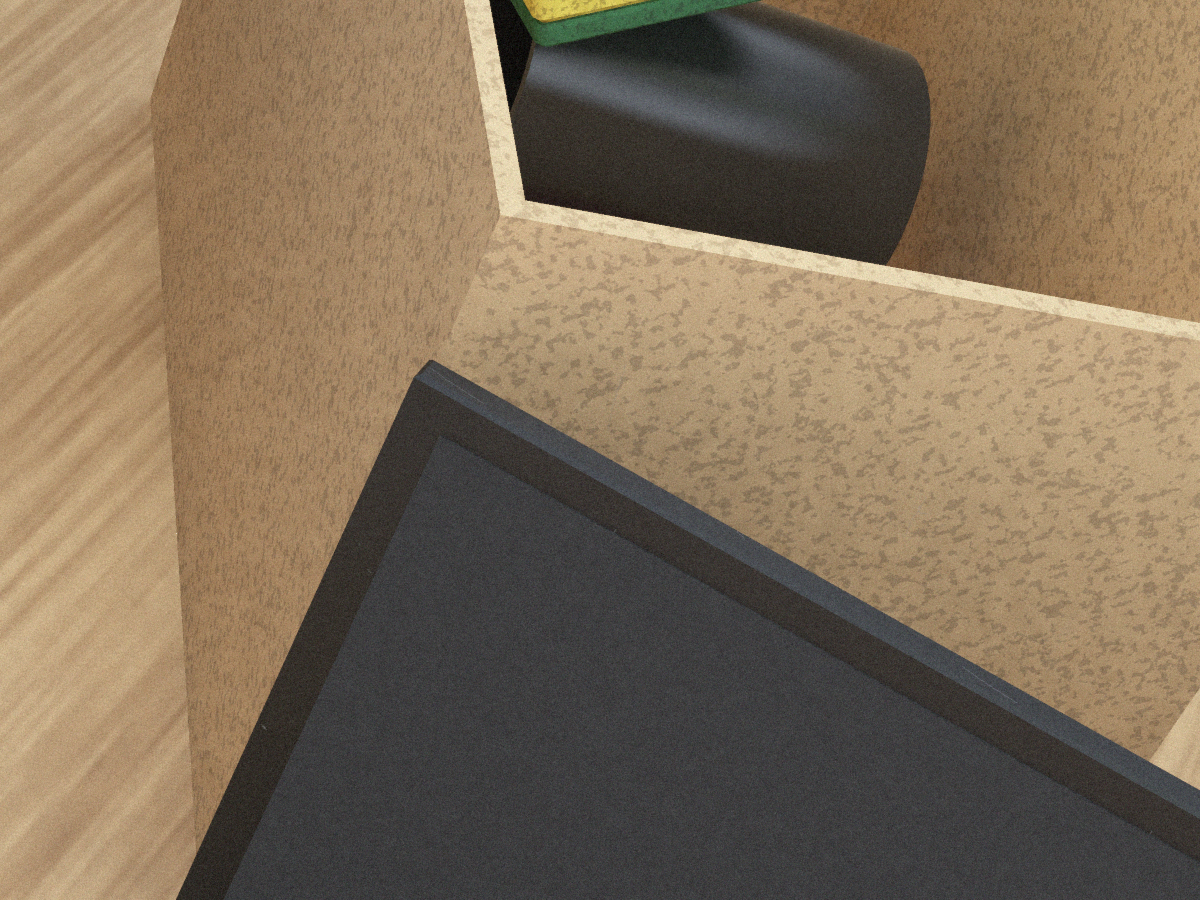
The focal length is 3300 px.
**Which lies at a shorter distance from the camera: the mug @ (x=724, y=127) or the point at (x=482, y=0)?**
The point at (x=482, y=0).

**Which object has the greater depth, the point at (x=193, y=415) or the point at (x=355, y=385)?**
The point at (x=193, y=415).

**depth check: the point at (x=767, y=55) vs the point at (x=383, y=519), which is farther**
The point at (x=767, y=55).

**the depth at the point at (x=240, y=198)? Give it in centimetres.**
83.2 cm.

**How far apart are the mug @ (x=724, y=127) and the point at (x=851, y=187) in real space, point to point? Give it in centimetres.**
3.9 cm.

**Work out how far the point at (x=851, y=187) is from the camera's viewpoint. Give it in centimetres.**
83.6 cm.

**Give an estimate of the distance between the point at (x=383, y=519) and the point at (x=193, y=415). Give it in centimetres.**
23.6 cm.

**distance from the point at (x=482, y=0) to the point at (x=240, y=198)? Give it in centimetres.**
18.1 cm.

